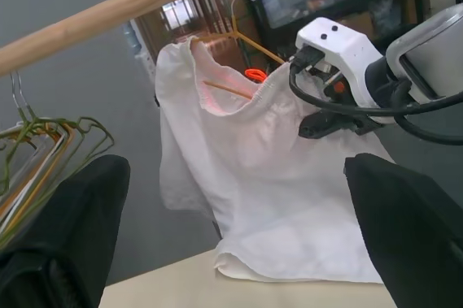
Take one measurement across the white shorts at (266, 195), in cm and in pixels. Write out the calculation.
Actual span ≈ 22.9 cm
Edges: (258, 279), (279, 66)
Span in pixels = √((279 − 258)² + (279 − 66)²) = 214 px
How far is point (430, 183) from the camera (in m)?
0.070
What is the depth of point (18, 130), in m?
0.416
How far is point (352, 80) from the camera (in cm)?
27.2
